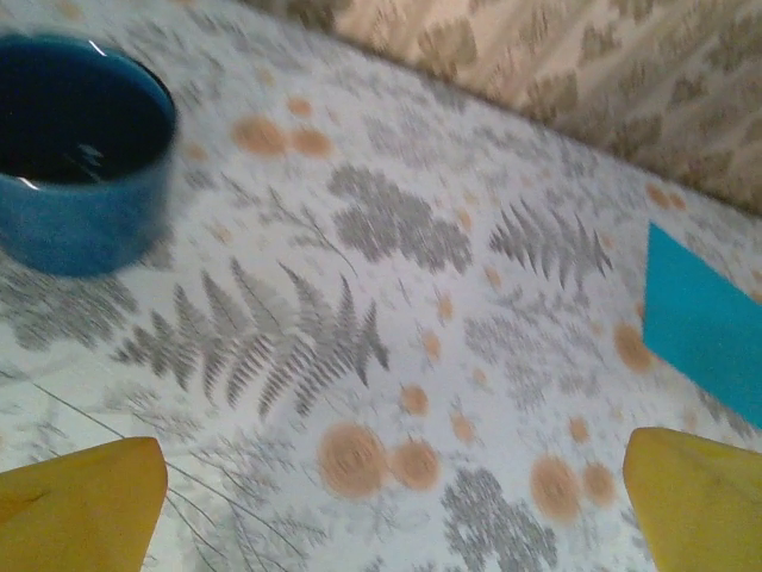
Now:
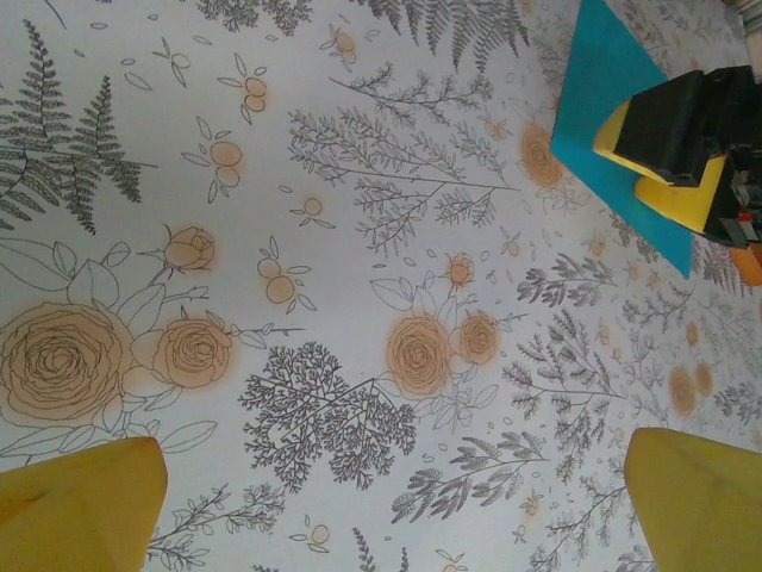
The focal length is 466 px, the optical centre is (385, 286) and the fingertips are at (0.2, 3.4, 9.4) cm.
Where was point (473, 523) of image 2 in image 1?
out of view
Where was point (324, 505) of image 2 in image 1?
out of view
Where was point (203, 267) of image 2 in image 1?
[420, 412]
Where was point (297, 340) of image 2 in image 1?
[474, 467]
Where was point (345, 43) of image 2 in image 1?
[493, 277]
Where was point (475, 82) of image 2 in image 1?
[577, 297]
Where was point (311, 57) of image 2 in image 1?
[474, 286]
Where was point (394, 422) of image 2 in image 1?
[541, 541]
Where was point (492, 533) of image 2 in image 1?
out of view
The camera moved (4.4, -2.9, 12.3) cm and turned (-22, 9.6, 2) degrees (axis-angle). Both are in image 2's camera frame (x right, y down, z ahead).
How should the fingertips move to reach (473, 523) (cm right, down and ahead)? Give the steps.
In image 1: out of view, so can't triangulate
Depth ≈ 23.2 cm
Right of the camera ≈ 4.5 cm
Down from the camera ≈ 11.9 cm
From the fingertips = (right, down, depth) - fingertips = (4.5, 11.9, 23.2) - (0.2, 3.4, 9.4) = (4.3, 8.5, 13.8) cm
Is that point where the fingertips would close? no
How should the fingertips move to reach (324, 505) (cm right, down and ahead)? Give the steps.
In image 1: out of view, so can't triangulate
Depth ≈ 19.2 cm
Right of the camera = (x - centre x) * depth / focal length = (324 - 385) * 19.2 / 466 = -2.5 cm
Down from the camera = (y - centre y) * depth / focal length = (505 - 286) * 19.2 / 466 = 9.0 cm
From the fingertips = (right, down, depth) - fingertips = (-2.5, 9.0, 19.2) - (0.2, 3.4, 9.4) = (-2.7, 5.6, 9.8) cm
Is that point where the fingertips would close? no
